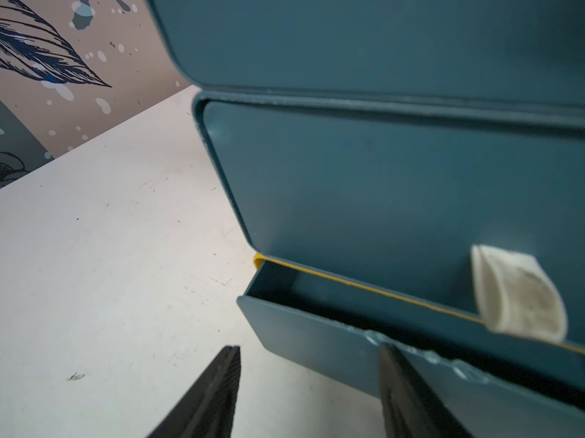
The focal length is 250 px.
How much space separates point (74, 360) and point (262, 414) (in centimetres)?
13.7

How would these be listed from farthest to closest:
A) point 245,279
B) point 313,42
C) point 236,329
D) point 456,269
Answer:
point 245,279
point 236,329
point 456,269
point 313,42

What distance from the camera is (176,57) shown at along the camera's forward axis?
7.5 centimetres

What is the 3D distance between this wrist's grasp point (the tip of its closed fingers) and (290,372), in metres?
0.072

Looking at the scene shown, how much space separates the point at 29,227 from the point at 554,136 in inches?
15.90

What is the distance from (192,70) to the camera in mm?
76

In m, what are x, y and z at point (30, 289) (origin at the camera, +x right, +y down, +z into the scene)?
(-0.222, 0.056, 0.221)

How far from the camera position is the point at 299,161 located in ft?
0.261

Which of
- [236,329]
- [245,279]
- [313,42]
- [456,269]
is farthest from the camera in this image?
[245,279]

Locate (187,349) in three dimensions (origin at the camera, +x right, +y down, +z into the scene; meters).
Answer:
(-0.071, 0.083, 0.172)

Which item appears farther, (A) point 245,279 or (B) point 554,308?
(A) point 245,279

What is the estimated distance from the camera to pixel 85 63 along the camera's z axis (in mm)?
430

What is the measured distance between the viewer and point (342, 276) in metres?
0.108

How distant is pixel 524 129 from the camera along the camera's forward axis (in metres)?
0.051

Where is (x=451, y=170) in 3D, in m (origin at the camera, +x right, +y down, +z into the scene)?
(0.042, -0.012, 0.062)

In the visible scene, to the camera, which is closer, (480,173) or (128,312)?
(480,173)

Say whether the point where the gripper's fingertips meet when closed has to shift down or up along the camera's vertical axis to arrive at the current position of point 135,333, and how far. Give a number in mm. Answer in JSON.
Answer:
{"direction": "down", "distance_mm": 27}

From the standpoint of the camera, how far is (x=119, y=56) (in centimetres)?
46.6

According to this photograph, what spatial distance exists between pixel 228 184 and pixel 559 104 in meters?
0.097

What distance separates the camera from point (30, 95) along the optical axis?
38.9 centimetres

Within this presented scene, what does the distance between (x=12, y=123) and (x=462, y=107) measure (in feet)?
1.856

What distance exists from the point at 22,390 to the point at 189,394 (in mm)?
184

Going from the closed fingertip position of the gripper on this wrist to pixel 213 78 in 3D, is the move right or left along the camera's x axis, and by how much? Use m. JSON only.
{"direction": "left", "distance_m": 0.029}

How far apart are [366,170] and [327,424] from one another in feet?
0.446

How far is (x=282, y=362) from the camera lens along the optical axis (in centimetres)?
15.9

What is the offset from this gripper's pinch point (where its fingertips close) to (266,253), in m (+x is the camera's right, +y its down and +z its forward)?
(-0.018, -0.034, 0.031)

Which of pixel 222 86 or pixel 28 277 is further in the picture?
pixel 28 277
